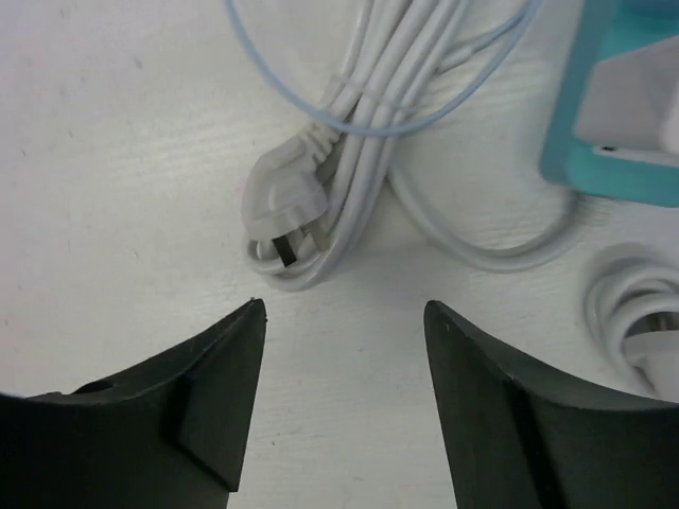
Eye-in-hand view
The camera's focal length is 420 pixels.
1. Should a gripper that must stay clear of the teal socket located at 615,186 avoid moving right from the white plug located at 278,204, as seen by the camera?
yes
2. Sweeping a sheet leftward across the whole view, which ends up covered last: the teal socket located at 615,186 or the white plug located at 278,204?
the white plug
